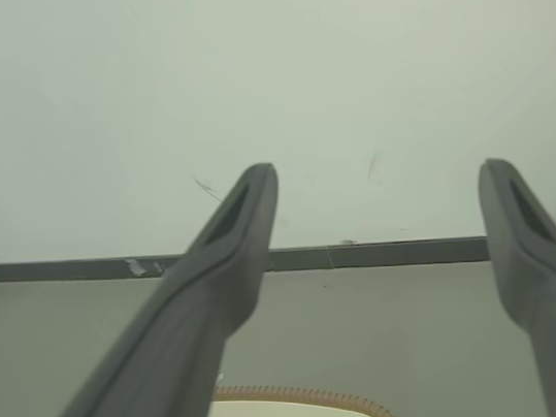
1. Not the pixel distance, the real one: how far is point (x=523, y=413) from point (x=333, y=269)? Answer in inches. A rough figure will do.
Approximately 13 in.
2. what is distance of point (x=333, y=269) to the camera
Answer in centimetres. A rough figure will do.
Its depth is about 79 cm.
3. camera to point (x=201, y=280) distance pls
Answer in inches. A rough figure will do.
Estimated at 3 in.
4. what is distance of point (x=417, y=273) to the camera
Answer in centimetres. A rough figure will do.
Its depth is about 73 cm.
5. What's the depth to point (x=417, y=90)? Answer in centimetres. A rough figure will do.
The depth is 57 cm.
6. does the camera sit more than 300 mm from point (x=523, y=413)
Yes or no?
Yes
